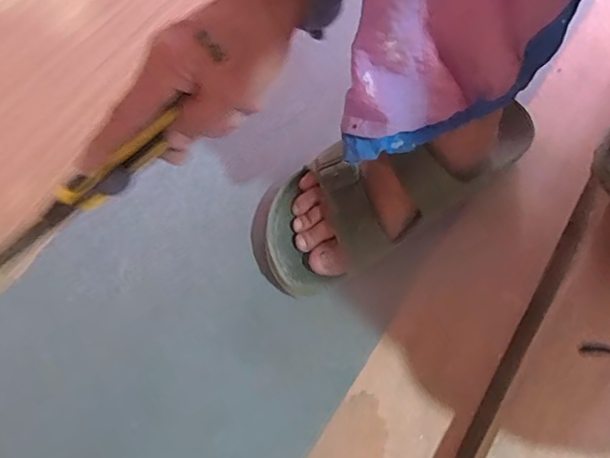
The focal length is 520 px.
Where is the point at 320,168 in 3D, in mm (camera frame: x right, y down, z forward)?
(14, -56, 476)

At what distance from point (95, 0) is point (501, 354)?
549mm

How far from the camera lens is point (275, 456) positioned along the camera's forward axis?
436 millimetres

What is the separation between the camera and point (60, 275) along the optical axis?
1.520 feet

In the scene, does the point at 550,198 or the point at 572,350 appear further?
the point at 550,198

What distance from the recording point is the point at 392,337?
0.475 m

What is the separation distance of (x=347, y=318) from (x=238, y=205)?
0.488 feet

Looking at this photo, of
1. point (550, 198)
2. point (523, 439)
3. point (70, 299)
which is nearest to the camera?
point (523, 439)

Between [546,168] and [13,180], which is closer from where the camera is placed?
[13,180]

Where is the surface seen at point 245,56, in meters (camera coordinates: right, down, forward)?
(-0.034, -0.098, 0.290)

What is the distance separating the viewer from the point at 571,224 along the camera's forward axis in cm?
53.2

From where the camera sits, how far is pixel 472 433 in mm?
450

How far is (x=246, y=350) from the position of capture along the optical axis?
18.70 inches

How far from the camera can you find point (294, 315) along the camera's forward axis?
484 mm

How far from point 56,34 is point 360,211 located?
370mm

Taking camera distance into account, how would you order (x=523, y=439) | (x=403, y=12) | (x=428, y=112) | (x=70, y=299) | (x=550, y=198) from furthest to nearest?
(x=550, y=198), (x=70, y=299), (x=523, y=439), (x=428, y=112), (x=403, y=12)

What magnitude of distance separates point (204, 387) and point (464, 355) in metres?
0.235

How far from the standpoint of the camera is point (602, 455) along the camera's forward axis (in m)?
0.417

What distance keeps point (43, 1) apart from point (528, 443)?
0.627 metres

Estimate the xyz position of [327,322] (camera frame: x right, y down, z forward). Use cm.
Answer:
(2.0, 8.5, 48.1)

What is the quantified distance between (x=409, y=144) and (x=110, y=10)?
1.295 ft

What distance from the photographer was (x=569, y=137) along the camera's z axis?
56.9cm

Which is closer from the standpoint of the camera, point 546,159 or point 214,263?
point 214,263
